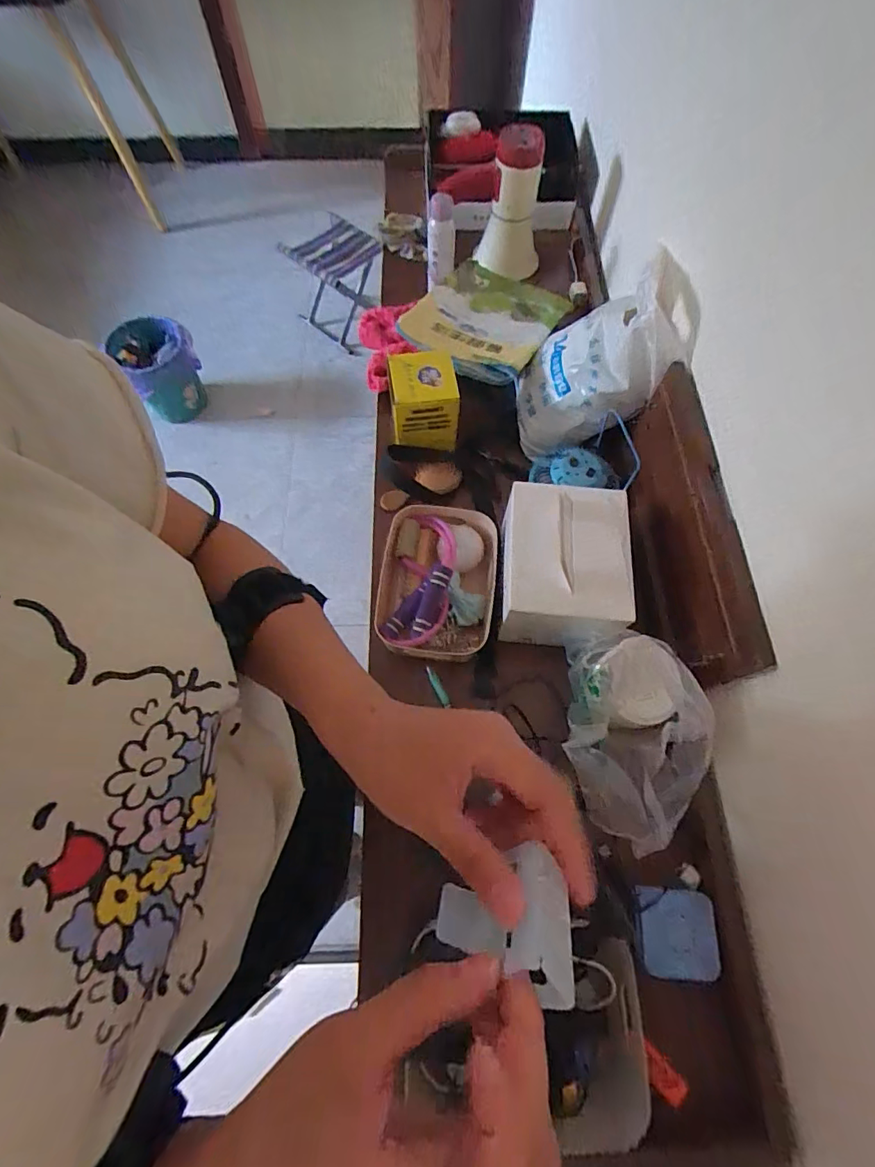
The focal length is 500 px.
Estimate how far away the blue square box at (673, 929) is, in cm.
53.6
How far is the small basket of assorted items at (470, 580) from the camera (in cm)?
66.2
